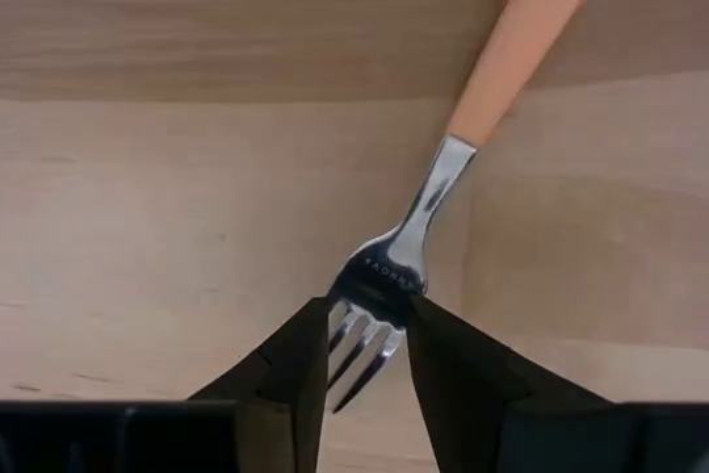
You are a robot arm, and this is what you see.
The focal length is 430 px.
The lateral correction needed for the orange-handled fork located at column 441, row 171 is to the right.
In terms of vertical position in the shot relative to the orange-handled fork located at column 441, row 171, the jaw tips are further down.
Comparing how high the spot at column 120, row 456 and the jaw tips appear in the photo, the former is lower.
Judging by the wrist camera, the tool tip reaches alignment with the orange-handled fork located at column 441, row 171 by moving up.
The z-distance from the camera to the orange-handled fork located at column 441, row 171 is 120 millimeters.
